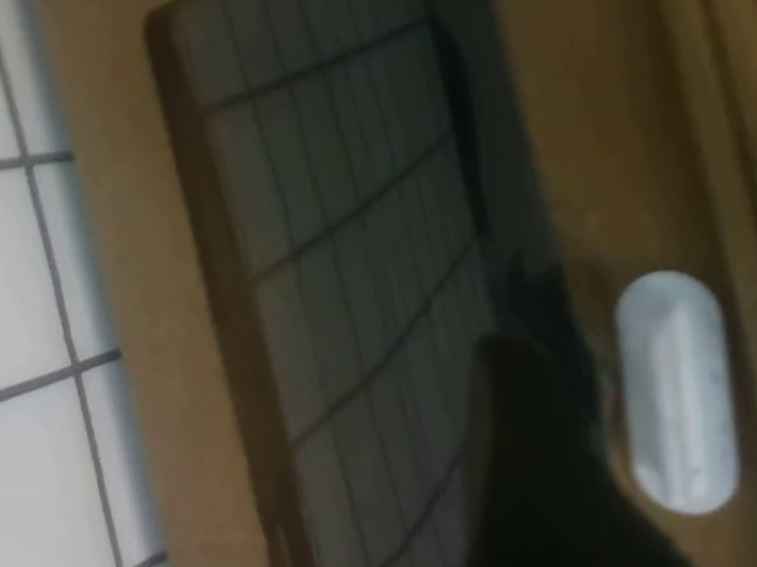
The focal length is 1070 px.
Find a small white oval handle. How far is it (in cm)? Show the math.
Position in the image: (674, 383)
Endpoints: (665, 270), (690, 514)
Span in the image = √((690 − 665)² + (514 − 270)²) = 245 px
True span ≈ 3.9 cm
Depth = focal length × true span ÷ span in the image = 1070 × 3.9 ÷ 245 = 17.0 cm
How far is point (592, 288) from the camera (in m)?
0.18
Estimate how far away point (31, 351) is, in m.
0.23
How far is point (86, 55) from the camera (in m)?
0.23
